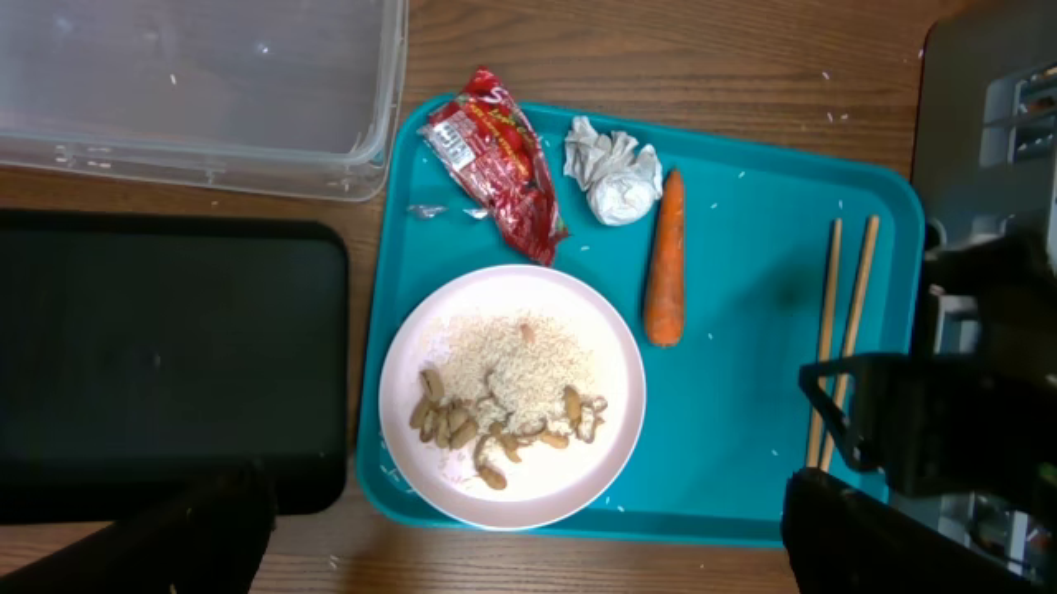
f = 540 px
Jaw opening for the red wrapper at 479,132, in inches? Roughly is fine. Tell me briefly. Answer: 2 inches wide.
